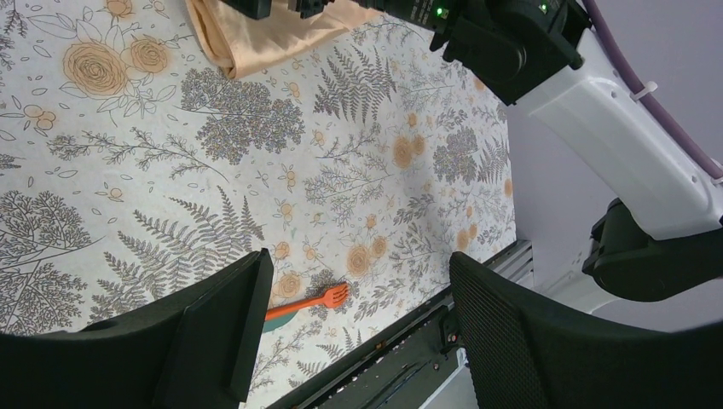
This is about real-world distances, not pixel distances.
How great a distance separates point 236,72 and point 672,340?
0.36 meters

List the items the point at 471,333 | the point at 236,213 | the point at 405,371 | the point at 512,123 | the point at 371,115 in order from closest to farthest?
1. the point at 471,333
2. the point at 236,213
3. the point at 371,115
4. the point at 405,371
5. the point at 512,123

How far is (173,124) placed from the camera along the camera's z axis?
1.021ft

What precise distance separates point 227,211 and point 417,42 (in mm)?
393

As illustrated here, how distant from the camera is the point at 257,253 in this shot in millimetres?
137

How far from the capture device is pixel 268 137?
376 millimetres

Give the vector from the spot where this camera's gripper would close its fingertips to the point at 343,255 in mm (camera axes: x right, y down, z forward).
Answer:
(-23, 39, 303)

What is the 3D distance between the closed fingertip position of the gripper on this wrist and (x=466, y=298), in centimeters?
4.7

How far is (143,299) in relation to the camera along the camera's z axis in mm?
296

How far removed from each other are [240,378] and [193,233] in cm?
24.2

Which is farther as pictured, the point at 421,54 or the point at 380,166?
the point at 421,54

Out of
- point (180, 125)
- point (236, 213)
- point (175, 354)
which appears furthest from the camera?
point (236, 213)

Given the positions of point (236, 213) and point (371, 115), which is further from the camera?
point (371, 115)

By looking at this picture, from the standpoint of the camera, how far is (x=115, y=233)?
28.2 cm

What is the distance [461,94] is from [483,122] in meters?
0.09

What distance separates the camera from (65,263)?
26.0cm

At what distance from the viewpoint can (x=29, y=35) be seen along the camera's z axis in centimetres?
24.6

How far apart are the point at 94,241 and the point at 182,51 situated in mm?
172

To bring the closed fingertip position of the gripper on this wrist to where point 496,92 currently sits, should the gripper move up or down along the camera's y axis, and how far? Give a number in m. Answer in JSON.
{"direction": "up", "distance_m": 0.108}

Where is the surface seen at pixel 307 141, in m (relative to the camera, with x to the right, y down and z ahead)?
(-0.063, -0.075, 0.412)

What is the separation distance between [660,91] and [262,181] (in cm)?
73.3

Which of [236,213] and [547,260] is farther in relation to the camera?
[547,260]

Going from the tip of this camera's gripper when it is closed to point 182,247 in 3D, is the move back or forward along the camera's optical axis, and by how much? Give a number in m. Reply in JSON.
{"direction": "forward", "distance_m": 0.167}

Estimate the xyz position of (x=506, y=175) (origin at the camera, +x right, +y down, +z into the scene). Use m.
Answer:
(0.307, -0.072, 0.786)

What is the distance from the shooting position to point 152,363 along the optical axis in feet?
0.22

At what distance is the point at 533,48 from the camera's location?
0.816ft

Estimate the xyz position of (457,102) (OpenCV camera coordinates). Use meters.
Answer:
(0.165, -0.186, 0.642)
